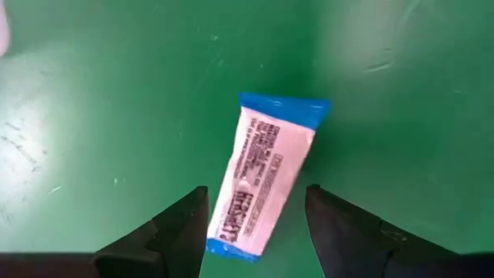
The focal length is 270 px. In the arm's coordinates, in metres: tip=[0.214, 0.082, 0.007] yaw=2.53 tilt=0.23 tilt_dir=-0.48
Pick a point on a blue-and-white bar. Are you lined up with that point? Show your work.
Blue-and-white bar: pixel (268, 178)
Going straight down, the gripper lands at: (260, 190)
Gap right in the image: about 0.003 m
Gap up in the image: about 0.006 m
Image right, in the arm's axes = (cos(yaw), sin(yaw)) = (cos(2.53), sin(2.53)) = (-0.819, 0.574)
Image up, in the arm's axes = (-sin(yaw), cos(yaw)) = (-0.574, -0.819)
Move = gap right * image right + gap up * image up = 0.003 * (-0.819, 0.574) + 0.006 * (-0.574, -0.819) = (-0.006, -0.003) m
Goal = tip + move = (0.214, 0.082) + (-0.006, -0.003) = (0.208, 0.079) m
Length of the move = sqrt((-0.006)^2 + (-0.003)^2) = 0.007 m
Lined up (within 0.02 m)? 0.007 < 0.02, so yes
